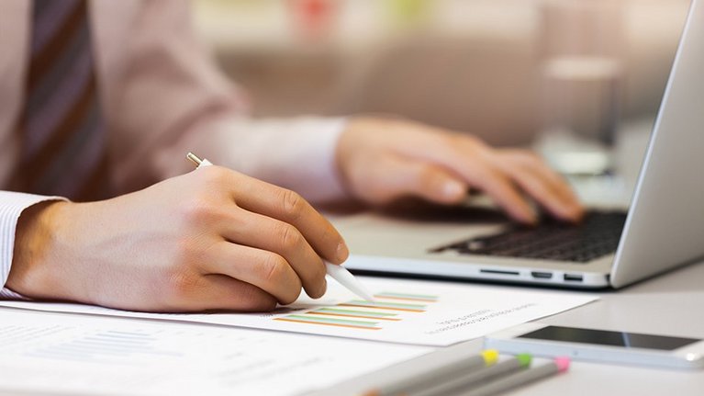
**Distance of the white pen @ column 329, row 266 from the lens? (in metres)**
0.856 metres

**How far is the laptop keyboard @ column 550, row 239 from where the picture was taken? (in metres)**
1.050 metres

